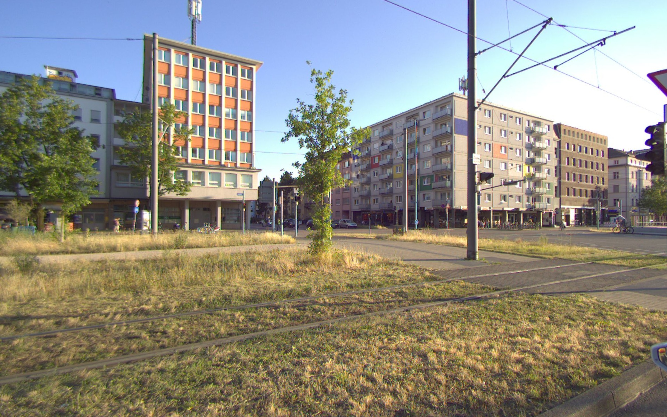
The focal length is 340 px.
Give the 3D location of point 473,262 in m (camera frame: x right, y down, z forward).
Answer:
(4.33, 1.55, 10.79)

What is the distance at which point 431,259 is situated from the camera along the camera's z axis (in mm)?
11263

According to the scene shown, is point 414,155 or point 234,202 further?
point 414,155

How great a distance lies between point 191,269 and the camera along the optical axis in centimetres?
930

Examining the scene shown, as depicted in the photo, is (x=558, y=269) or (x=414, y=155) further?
(x=414, y=155)

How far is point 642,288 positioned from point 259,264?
9.07 metres

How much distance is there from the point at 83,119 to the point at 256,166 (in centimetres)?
2198

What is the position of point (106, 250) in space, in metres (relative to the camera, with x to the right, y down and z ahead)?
(-9.02, 1.50, 13.43)

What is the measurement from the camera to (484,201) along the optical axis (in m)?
59.0

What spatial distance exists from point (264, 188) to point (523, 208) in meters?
54.0

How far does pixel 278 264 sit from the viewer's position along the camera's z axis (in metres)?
9.32

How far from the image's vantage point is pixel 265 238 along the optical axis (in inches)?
681

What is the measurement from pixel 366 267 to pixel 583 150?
3427 inches

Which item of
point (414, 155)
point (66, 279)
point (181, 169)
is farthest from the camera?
point (414, 155)

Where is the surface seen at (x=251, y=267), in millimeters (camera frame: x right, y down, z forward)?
(-2316, 1470, 9331)

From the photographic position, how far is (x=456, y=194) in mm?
55399

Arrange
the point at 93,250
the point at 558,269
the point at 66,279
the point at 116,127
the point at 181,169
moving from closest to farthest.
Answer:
the point at 66,279 → the point at 558,269 → the point at 93,250 → the point at 116,127 → the point at 181,169

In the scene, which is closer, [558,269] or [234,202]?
[558,269]

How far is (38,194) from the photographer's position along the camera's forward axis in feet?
47.3

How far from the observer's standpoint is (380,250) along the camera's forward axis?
1305 cm

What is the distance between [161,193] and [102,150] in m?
10.9

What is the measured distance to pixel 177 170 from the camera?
141 feet

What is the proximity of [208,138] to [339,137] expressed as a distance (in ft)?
126
